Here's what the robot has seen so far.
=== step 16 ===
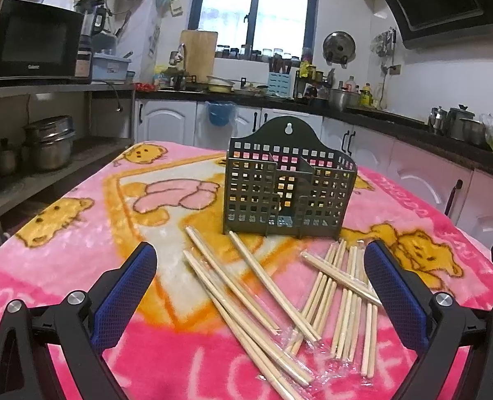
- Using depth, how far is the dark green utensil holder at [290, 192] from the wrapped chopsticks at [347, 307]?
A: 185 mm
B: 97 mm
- A
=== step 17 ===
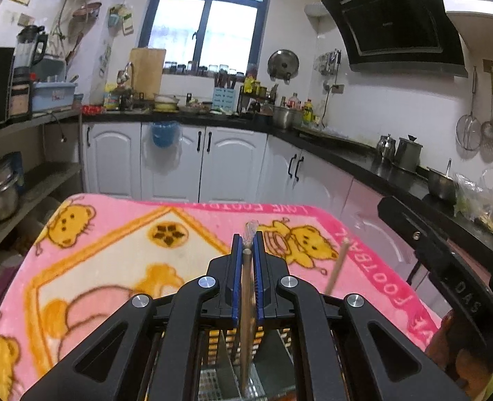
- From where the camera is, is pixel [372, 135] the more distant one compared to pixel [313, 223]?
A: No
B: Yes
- B
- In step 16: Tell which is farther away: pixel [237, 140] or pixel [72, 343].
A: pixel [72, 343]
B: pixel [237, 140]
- B
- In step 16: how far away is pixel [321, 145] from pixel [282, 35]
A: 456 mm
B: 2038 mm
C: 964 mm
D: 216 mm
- B
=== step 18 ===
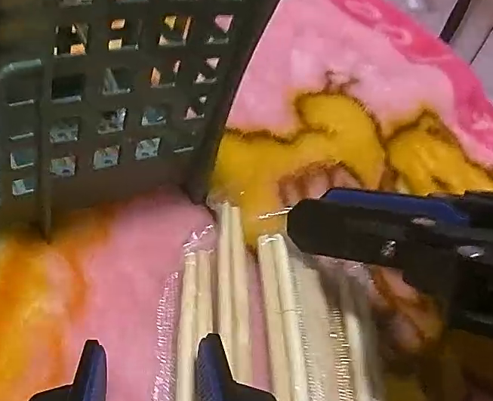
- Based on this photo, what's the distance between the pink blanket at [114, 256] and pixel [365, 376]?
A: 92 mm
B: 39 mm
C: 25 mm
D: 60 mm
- A
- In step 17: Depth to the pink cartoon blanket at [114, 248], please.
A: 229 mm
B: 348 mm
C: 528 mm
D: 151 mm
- B
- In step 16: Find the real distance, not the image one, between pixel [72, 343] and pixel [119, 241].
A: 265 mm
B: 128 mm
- A
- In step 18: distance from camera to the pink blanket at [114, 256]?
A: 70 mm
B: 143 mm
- B
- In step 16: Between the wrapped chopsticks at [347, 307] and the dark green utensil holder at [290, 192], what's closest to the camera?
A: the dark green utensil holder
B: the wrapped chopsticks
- B
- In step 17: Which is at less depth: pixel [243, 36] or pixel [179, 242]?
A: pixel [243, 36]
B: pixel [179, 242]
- B
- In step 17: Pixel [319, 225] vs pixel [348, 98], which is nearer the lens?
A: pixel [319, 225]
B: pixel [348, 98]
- A
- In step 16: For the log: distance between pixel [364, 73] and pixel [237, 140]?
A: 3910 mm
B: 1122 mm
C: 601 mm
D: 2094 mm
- D
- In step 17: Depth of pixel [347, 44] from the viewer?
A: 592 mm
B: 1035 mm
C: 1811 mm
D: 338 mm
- B
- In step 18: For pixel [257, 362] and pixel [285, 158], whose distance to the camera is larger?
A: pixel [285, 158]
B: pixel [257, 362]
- A
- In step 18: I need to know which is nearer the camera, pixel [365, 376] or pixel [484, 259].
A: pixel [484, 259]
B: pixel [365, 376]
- A
